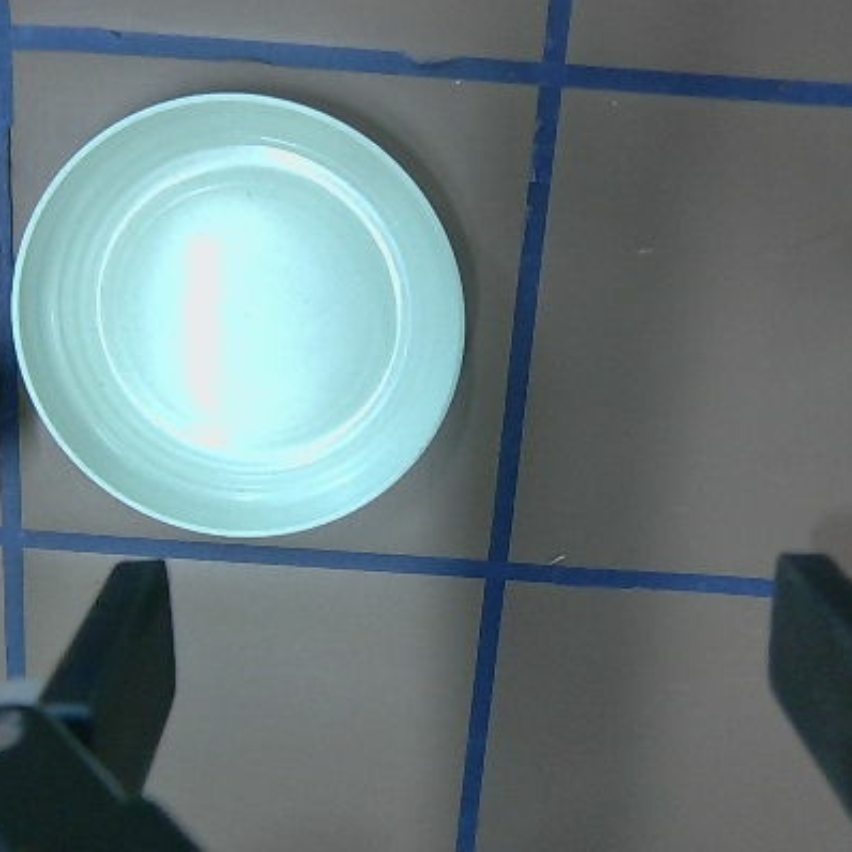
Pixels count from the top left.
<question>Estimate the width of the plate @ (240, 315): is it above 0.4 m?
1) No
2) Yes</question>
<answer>1) No</answer>
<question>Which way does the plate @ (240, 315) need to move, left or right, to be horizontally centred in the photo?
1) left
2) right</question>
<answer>2) right</answer>
